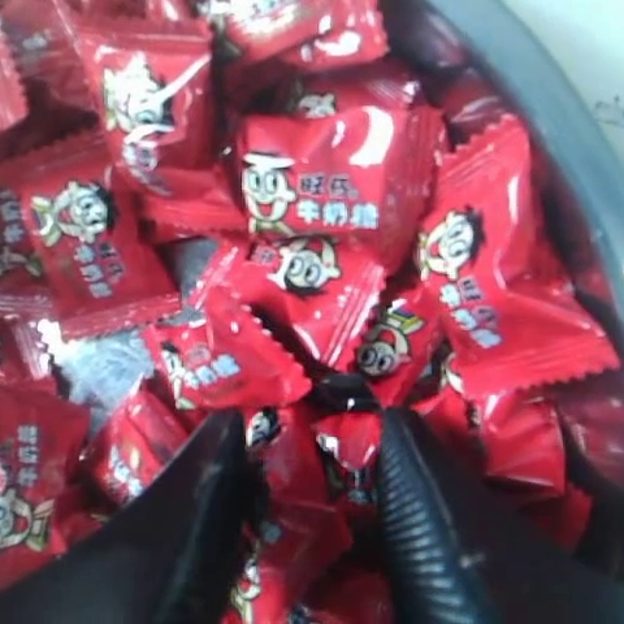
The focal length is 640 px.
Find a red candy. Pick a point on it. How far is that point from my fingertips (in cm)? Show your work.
Where the fingertips would meet: pixel (314, 455), depth ≈ 12.0 cm
Red candy: pixel (520, 330), depth ≈ 10.5 cm
Ahead = object depth - fingertip depth = 10.5 - 12.0 = -1.5 cm
Right of the fingertips ≈ 3.4 cm
Down from the fingertips ≈ -2.4 cm
Distance = sqrt(ahead^2 + right^2 + down^2) = sqrt((-1.5)^2 + 3.4^2 + (-2.4)^2) = 4.4 cm
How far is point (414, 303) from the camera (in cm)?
12.2
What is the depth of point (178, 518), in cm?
7.9
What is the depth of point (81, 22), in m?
0.116
